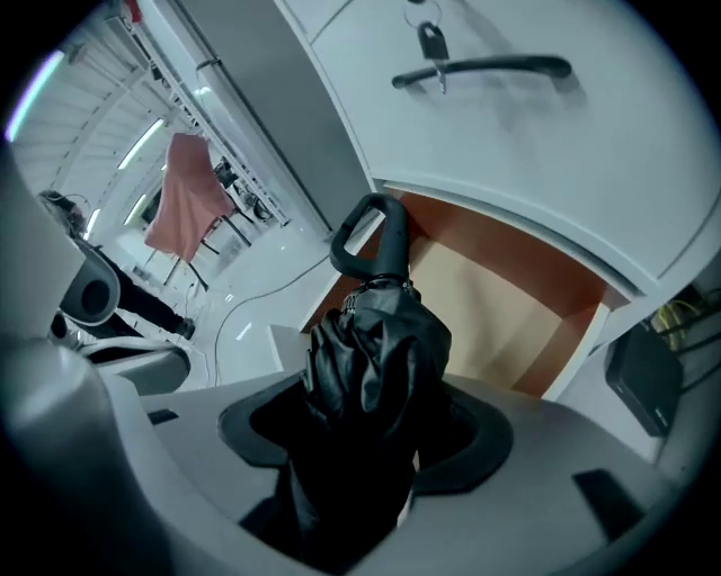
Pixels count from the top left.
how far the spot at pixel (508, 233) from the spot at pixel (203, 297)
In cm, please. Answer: Somewhere around 159.8 centimeters.
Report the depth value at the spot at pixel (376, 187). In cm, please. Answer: Close to 22.2 centimeters.
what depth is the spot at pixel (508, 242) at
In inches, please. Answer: Roughly 5.2 inches from the viewpoint.
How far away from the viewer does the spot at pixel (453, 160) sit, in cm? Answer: That's 10.6 centimeters.
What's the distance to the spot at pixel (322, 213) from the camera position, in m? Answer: The spot at pixel (322, 213) sits about 0.538 meters away.
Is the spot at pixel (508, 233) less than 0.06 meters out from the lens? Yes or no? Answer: No
